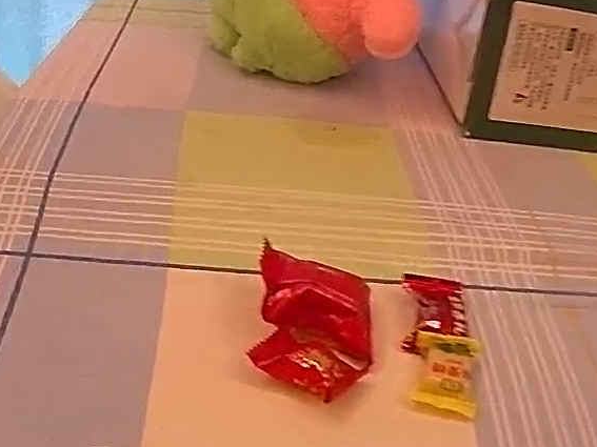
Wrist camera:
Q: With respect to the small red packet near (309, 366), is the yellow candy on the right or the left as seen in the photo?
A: Right
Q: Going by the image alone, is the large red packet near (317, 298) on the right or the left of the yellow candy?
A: Left
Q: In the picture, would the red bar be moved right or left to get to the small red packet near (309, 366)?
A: Left
